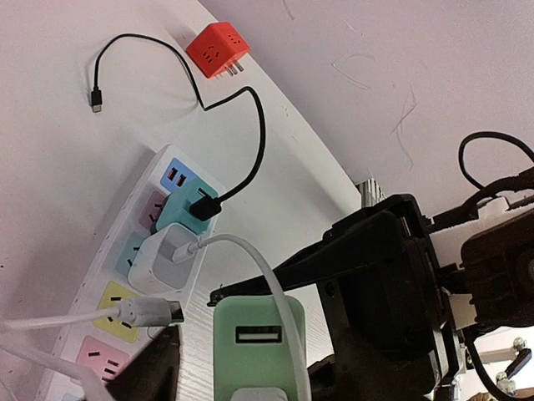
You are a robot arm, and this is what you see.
Q: Please say distance from gripper finger tip until the white adapter seen at (154,275).
[A] 9 cm
[B] 18 cm
A: [A]
Q: Please say distance from gripper finger tip until the yellow outlet.
[A] 28 cm
[B] 19 cm
[C] 12 cm
A: [C]
Q: Please say distance from gripper finger tip until the teal adapter seen at (175,212).
[A] 18 cm
[B] 12 cm
[C] 28 cm
[D] 42 cm
A: [B]
